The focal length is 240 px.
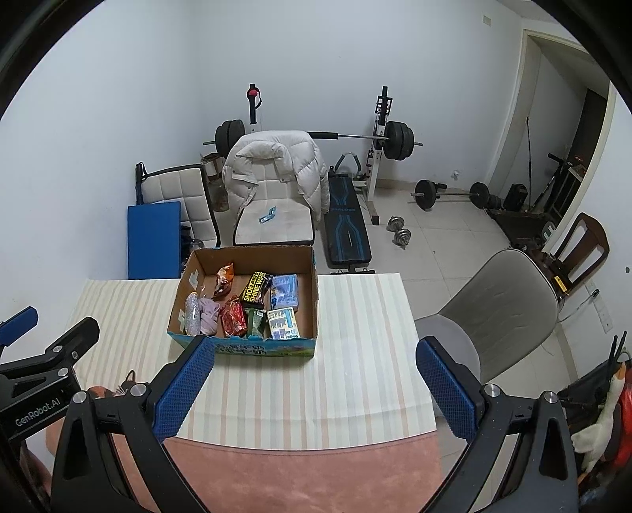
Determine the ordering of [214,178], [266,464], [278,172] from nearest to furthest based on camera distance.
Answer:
[266,464] < [278,172] < [214,178]

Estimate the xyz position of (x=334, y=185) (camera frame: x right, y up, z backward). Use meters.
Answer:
(0.156, 0.673, -1.863)

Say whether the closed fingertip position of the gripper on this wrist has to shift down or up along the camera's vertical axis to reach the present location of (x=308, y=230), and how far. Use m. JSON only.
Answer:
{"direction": "up", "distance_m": 0.236}

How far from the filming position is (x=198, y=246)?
1.124 meters

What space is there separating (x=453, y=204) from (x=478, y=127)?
2.920 ft

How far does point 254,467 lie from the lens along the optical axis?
35.5 cm

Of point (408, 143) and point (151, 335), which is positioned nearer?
point (151, 335)

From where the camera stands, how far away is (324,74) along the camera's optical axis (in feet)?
4.624

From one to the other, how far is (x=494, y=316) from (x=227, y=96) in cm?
216.8

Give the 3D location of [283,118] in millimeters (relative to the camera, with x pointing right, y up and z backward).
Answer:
(-252, 1210, -1678)

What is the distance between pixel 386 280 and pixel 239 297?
0.407 metres

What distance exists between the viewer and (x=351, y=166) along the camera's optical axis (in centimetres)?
202.0

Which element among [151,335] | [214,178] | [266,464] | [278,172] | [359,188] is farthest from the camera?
[359,188]

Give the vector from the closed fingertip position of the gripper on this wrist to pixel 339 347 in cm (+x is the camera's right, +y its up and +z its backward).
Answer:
(5.6, -14.5, -41.8)

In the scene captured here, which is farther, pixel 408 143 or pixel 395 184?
pixel 395 184

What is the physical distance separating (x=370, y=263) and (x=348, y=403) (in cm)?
123.5

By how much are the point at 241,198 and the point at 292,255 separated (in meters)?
0.895

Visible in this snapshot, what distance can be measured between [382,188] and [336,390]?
85.31 inches

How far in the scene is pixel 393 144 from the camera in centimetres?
151.7

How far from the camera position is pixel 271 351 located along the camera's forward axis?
494 mm

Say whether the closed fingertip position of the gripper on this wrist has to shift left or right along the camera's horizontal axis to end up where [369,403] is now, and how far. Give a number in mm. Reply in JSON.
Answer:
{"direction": "right", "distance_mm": 116}

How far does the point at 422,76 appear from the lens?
1377 mm

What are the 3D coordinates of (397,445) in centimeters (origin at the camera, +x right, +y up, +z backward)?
(17.2, -36.9, -39.0)

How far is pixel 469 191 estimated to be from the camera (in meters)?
2.249

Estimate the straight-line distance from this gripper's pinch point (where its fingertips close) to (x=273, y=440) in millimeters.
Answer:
421

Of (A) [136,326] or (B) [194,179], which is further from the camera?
(B) [194,179]

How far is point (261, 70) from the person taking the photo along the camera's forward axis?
4.402 ft
